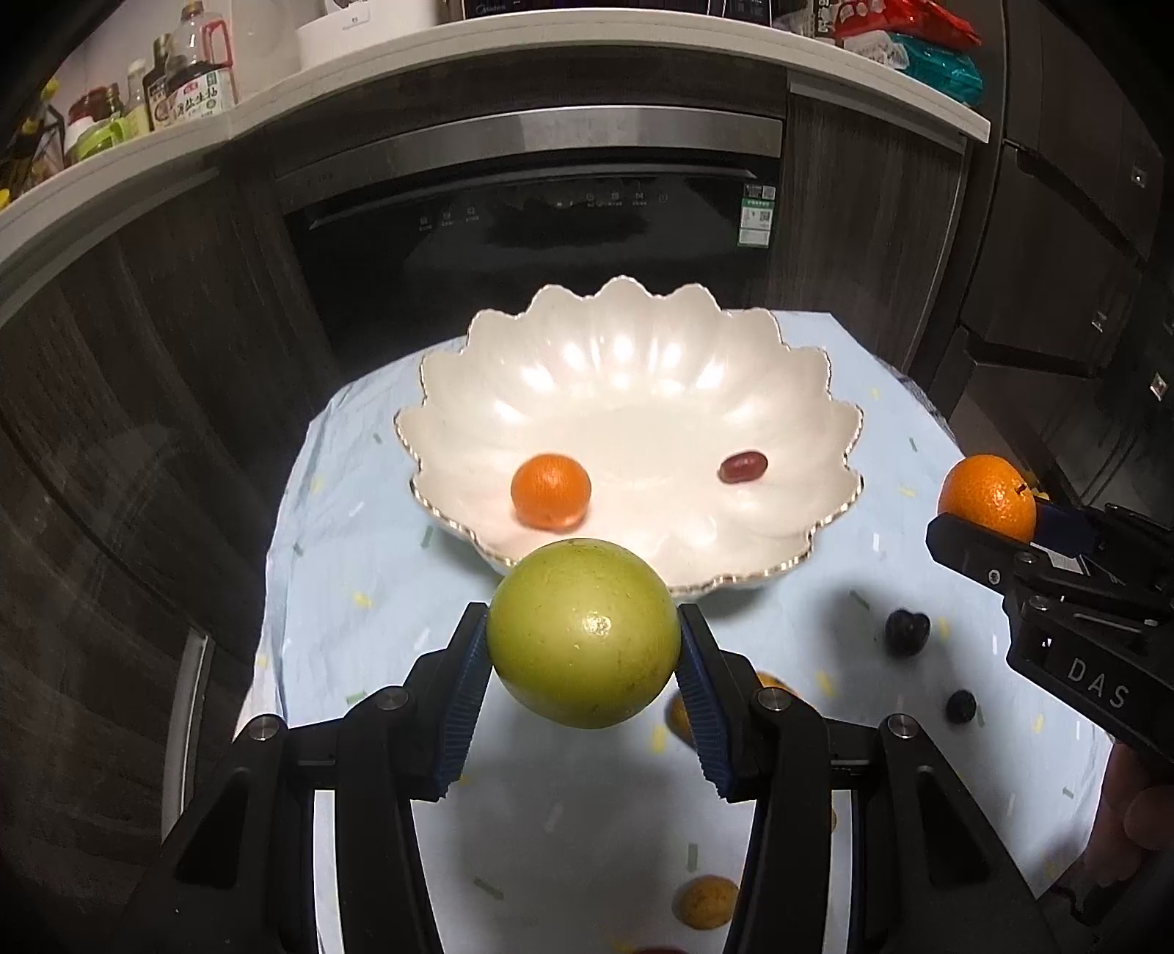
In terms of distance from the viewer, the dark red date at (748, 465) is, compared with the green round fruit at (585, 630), farther.
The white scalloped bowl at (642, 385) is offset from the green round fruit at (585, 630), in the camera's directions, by 4.8 centimetres right, 11.7 centimetres up and 25.9 centimetres forward.
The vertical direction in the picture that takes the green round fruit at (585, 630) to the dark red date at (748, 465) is up.
